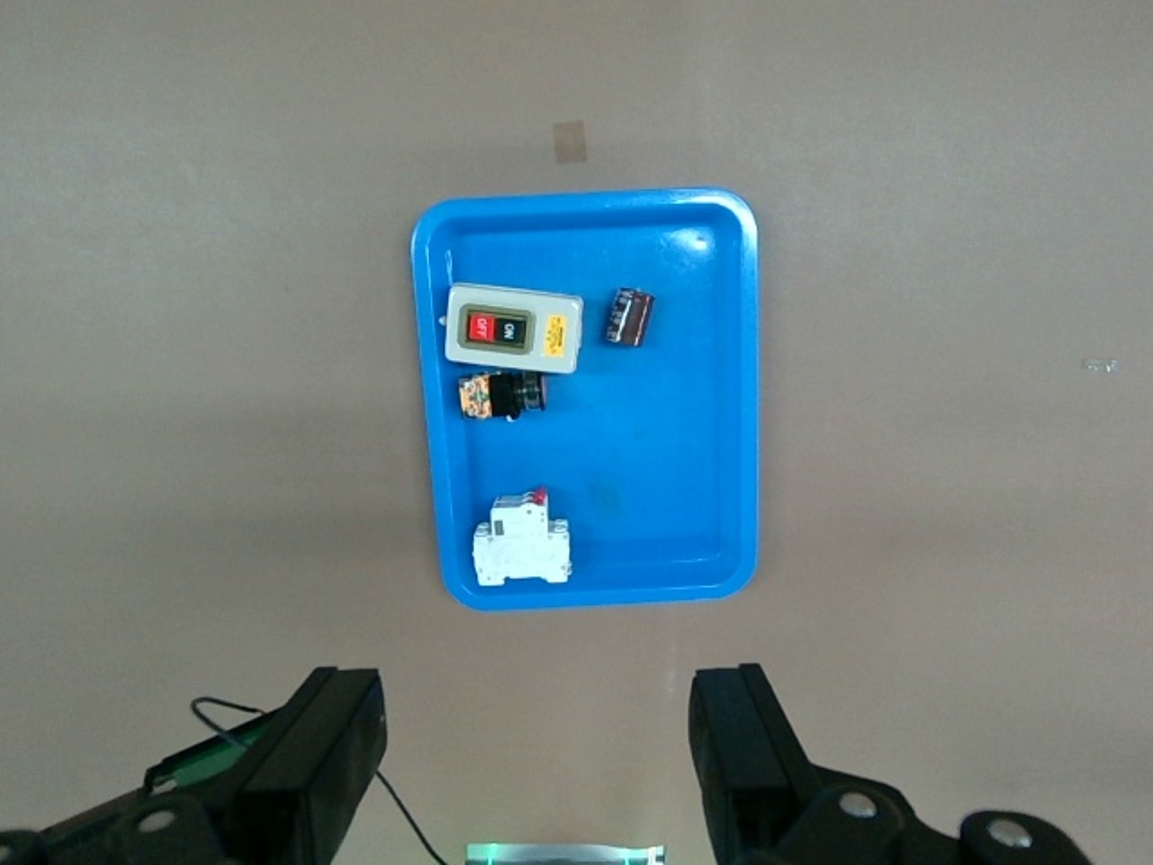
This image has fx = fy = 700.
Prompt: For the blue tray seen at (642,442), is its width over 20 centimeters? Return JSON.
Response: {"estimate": true}

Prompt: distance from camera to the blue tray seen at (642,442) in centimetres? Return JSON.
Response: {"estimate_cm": 59}

